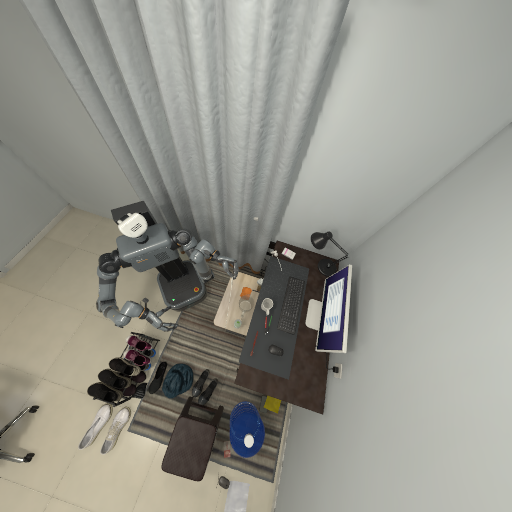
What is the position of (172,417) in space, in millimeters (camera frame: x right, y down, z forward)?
(-743, 1437, 1696)

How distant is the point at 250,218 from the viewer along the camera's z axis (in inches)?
58.36

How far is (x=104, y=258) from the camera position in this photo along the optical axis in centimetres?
107.5

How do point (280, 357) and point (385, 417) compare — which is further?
point (280, 357)

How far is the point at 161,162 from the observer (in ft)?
3.812

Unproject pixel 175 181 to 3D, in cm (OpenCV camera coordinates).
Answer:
(-56.8, -52.5, 134.5)

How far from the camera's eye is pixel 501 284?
576 mm

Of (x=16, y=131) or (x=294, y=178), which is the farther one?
(x=16, y=131)

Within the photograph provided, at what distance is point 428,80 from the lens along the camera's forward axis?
670 mm

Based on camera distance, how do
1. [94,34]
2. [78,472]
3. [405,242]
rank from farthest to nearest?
1. [78,472]
2. [405,242]
3. [94,34]

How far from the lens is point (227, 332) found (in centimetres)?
205.9

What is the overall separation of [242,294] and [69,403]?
1.786m

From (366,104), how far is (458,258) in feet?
2.310

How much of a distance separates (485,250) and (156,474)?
2.537m

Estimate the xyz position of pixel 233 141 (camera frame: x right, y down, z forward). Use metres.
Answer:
(-0.110, -0.562, 0.935)

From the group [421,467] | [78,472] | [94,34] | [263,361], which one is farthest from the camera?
[78,472]

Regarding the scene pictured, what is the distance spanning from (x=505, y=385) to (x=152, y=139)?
1646 millimetres

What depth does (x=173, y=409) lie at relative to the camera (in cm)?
172.2

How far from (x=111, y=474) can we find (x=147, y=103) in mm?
2600

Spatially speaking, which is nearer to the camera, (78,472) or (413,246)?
(413,246)

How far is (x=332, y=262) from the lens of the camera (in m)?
1.716

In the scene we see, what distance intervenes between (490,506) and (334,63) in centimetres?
136.5

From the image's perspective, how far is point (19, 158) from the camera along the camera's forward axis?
6.166 feet
